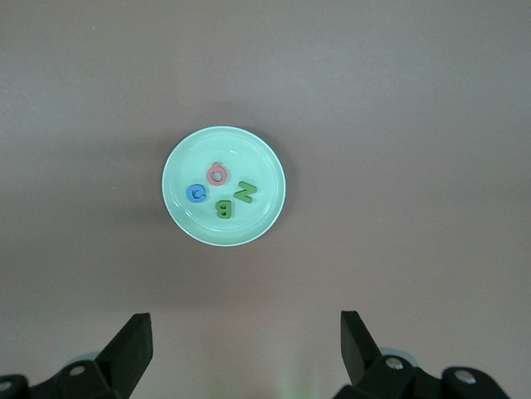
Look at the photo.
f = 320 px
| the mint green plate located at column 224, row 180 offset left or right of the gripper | Left 2.2 in |
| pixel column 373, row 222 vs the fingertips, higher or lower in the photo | Higher |
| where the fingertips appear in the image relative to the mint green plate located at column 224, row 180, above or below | Below |
